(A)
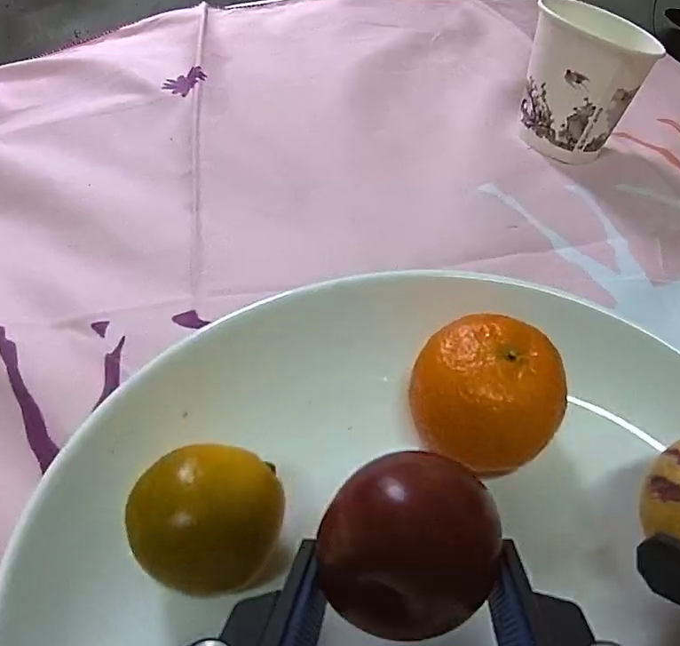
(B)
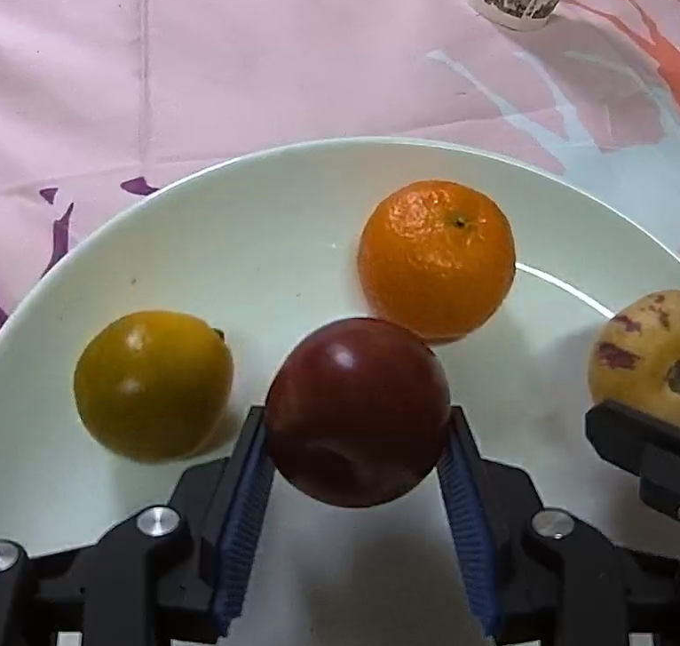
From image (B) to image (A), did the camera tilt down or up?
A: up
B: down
A
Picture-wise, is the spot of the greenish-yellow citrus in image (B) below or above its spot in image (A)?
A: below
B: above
B
